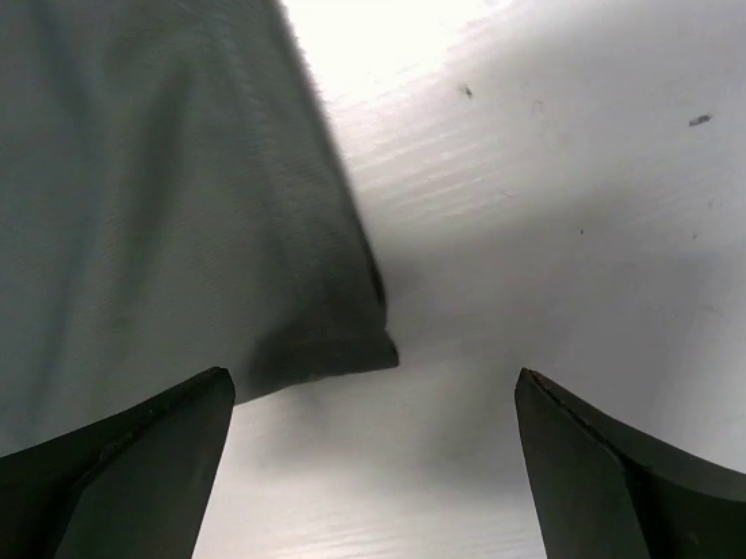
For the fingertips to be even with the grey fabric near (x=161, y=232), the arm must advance 1.3 in.
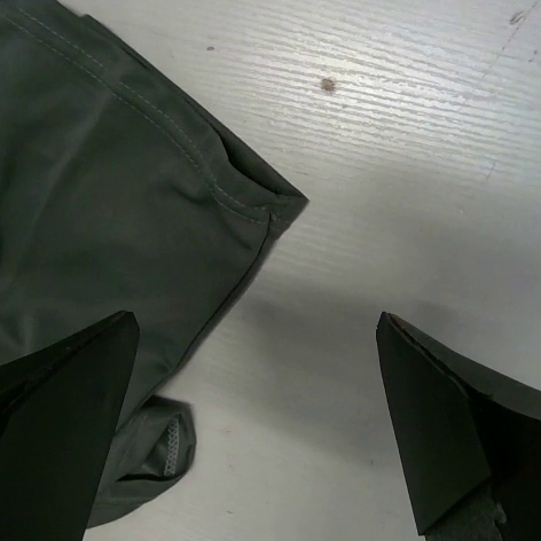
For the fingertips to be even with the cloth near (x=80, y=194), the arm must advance 3.7 in.
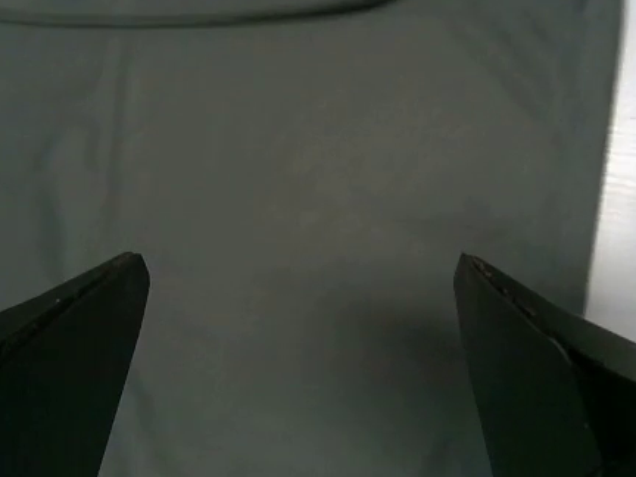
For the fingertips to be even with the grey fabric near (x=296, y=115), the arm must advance 5.6 in.
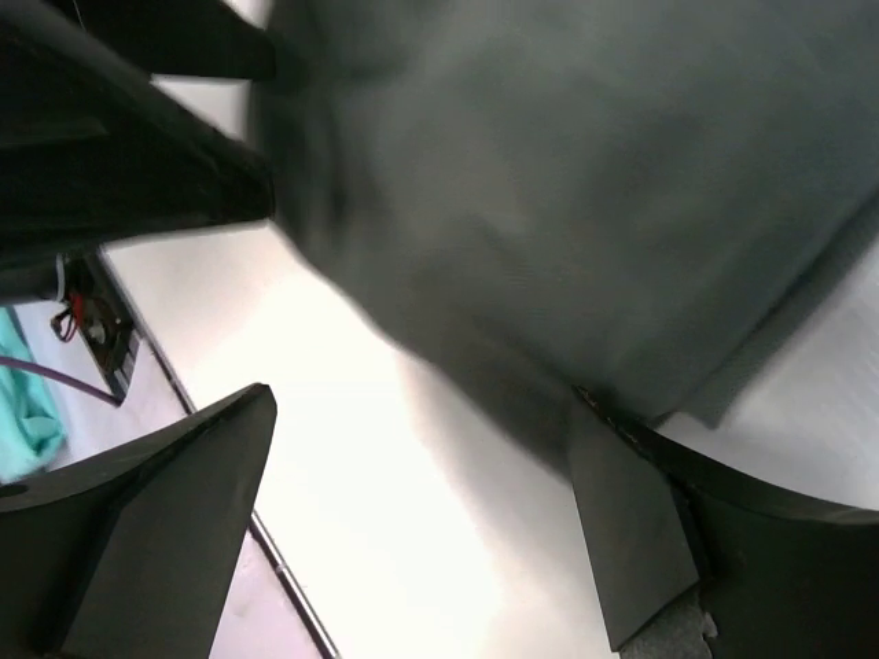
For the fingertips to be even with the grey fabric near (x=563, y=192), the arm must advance 1.5 in.
